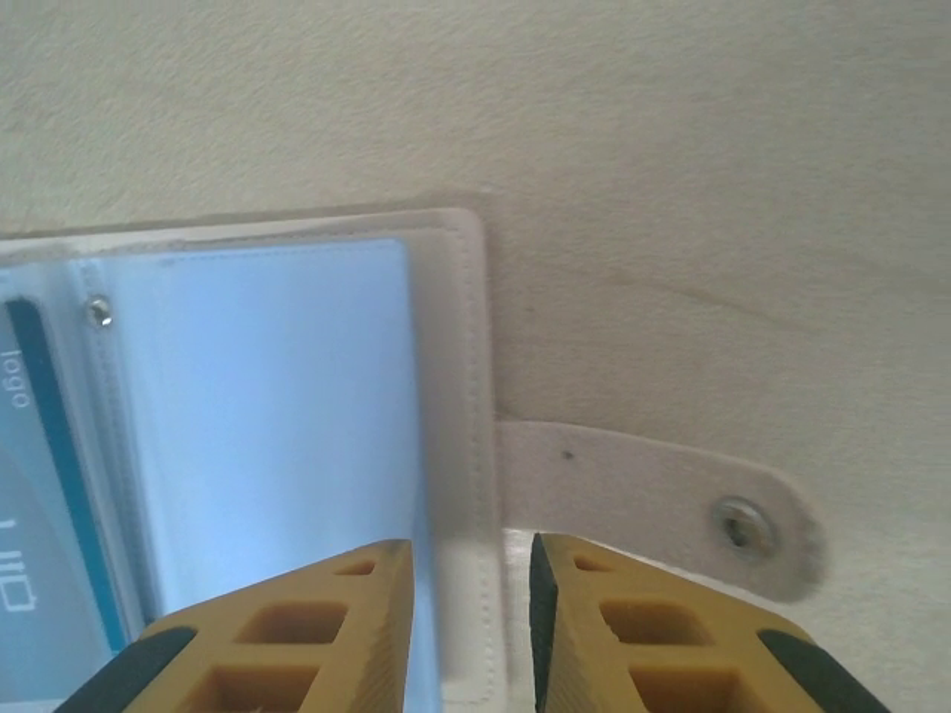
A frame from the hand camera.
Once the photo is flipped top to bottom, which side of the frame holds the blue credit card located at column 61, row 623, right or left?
Left.
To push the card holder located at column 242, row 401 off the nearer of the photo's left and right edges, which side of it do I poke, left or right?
Right.
